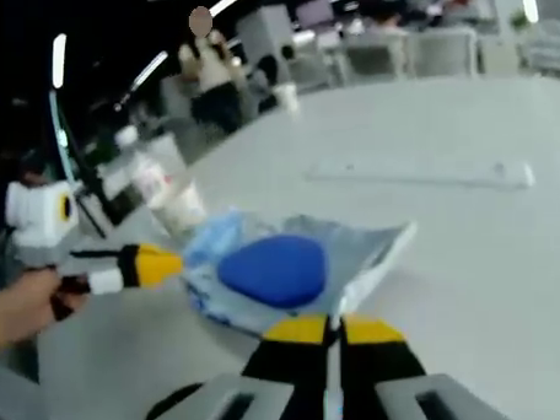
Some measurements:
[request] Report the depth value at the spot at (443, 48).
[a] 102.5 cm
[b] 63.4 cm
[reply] a
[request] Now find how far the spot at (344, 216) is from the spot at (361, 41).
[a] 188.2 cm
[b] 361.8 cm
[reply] a
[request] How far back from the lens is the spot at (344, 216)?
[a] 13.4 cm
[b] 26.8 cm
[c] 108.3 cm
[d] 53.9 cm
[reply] b
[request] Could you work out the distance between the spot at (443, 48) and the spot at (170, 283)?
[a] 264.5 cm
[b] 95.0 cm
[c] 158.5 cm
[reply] c
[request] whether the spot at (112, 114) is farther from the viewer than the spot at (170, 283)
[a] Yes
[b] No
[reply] a
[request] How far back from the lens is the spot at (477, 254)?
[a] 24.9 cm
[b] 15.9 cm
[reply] b
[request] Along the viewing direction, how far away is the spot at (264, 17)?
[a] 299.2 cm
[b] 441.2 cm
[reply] b
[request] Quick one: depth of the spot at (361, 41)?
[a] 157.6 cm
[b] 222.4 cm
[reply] a
